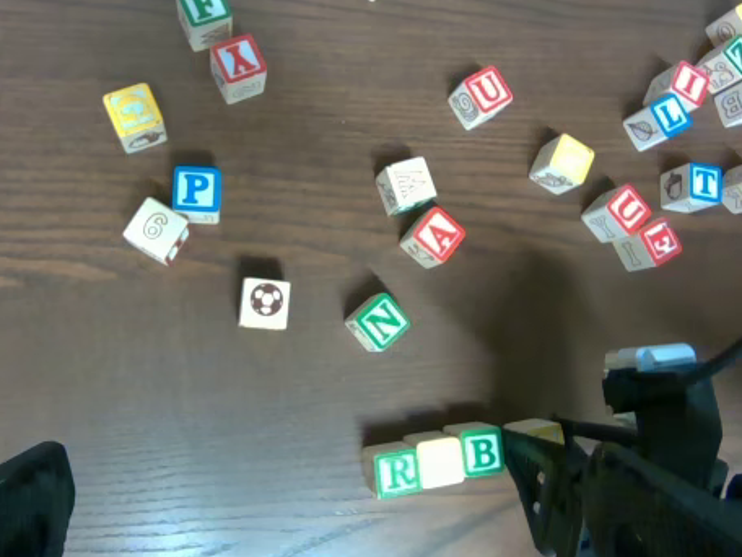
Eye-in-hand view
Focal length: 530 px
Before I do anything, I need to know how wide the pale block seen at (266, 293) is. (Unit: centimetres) 3.0 cm
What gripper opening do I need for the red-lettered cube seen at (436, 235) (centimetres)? 3.9 cm
